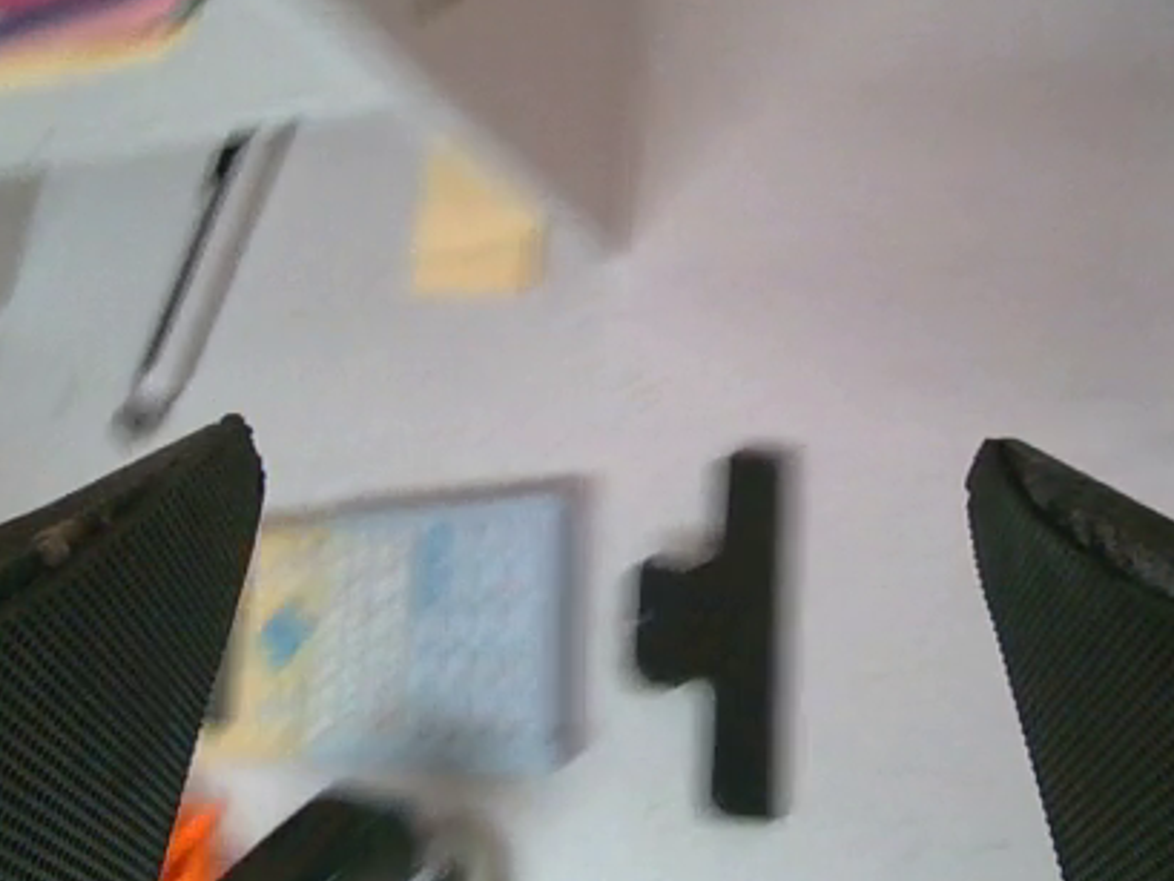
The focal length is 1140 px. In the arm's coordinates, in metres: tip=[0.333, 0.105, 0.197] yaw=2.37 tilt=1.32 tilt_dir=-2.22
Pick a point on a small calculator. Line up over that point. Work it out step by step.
Small calculator: pixel (403, 638)
Going straight down, the gripper lands at: (919, 643)
Gap right in the image ≈ -0.156 m
Gap up in the image ≈ 0.007 m
Image right, in the arm's axes = (cos(yaw), sin(yaw)) = (cos(2.37), sin(2.37)) = (-0.717, 0.697)
Image up, in the arm's axes = (-sin(yaw), cos(yaw)) = (-0.697, -0.717)
Move = gap right × image right + gap up × image up = -0.156 × (-0.717, 0.697) + 0.007 × (-0.697, -0.717) = (0.107, -0.114) m
New position = tip + move = (0.333, 0.105) + (0.107, -0.114) = (0.440, -0.009) m
Distance to move = √(0.107² + (-0.114)²) = 0.156 m
Already lined up (within 0.02 m)? 0.156 ≥ 0.02, so no
